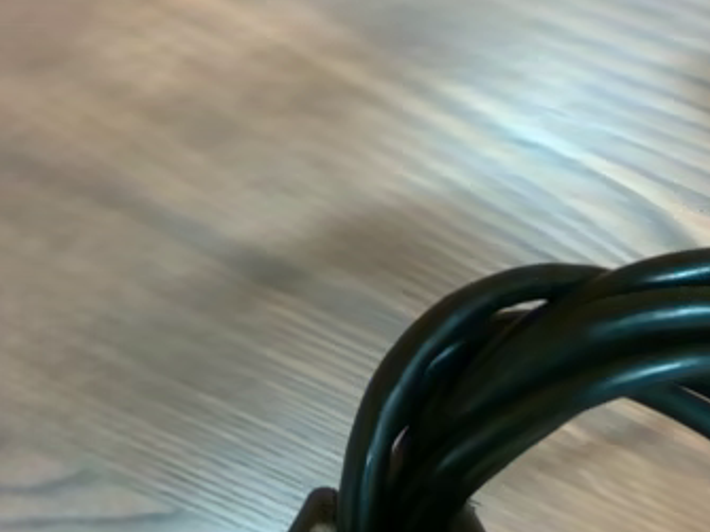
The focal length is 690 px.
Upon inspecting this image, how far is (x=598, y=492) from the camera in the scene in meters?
0.228

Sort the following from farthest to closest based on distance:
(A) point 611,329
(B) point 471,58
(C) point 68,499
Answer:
(C) point 68,499 > (B) point 471,58 > (A) point 611,329

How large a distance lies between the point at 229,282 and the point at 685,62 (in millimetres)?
159

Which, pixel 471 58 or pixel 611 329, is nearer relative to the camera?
pixel 611 329

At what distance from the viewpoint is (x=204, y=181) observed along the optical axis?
0.219 meters

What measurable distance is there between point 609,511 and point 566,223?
101 millimetres

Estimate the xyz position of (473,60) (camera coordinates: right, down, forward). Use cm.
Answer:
(3.7, -6.3, 21.2)

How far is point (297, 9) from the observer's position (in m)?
0.211

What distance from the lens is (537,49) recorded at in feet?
0.692

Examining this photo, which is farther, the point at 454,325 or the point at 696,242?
the point at 696,242

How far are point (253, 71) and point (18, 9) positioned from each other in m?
0.071

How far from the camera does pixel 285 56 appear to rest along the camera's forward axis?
8.39 inches

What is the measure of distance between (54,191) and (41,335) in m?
0.046

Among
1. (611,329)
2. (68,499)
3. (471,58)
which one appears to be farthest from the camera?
(68,499)

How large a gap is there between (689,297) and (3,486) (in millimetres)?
227

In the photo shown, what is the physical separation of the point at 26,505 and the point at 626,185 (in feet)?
0.731

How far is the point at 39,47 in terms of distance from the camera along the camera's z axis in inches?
8.46

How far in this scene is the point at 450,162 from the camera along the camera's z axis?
0.708 feet

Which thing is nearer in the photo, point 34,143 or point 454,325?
point 454,325

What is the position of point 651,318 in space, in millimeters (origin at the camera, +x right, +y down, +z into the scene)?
(38, 7, 86)

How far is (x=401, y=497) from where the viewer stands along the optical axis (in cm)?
9.0

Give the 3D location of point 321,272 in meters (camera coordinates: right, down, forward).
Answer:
(-0.010, 0.002, 0.221)

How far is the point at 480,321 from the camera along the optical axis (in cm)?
9.1
